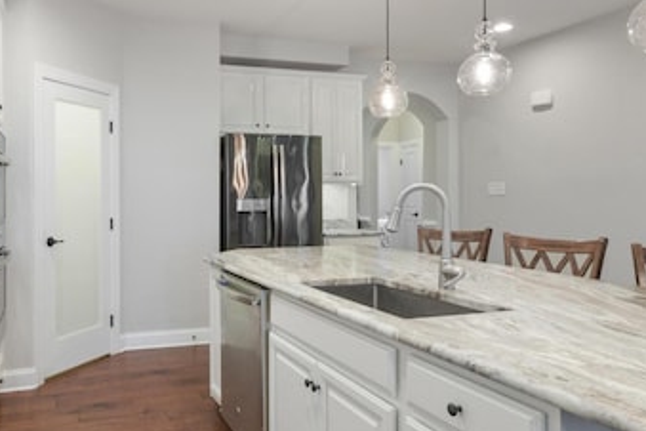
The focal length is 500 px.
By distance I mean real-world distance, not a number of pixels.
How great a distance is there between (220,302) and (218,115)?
216cm

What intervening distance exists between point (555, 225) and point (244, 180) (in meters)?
3.08

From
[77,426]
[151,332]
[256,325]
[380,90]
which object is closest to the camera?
[256,325]

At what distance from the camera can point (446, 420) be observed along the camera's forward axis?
1212 mm

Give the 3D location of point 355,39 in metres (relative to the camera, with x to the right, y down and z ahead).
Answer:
(0.27, -1.76, 5.09)

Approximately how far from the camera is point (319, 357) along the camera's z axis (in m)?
1.74

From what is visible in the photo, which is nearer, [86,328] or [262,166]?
[86,328]

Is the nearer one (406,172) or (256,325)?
(256,325)

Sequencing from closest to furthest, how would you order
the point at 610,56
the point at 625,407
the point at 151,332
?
the point at 625,407, the point at 151,332, the point at 610,56

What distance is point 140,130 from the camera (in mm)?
3966

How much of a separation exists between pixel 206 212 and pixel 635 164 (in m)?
3.58

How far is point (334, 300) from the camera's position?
1633 millimetres

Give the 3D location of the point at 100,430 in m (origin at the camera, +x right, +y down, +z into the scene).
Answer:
(-1.22, 1.17, 2.54)

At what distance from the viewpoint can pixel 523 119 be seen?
18.4ft

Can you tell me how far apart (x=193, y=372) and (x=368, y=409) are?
7.80ft

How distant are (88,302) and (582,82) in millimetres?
4729

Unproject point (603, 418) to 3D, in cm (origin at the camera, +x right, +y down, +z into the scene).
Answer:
(42, 32, 88)

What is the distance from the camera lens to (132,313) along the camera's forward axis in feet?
13.0

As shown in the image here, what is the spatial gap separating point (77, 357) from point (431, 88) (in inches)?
192

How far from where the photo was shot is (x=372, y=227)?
230 inches

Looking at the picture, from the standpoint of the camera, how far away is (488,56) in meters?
2.84

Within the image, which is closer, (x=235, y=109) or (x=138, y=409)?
(x=138, y=409)

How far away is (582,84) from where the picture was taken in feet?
16.6
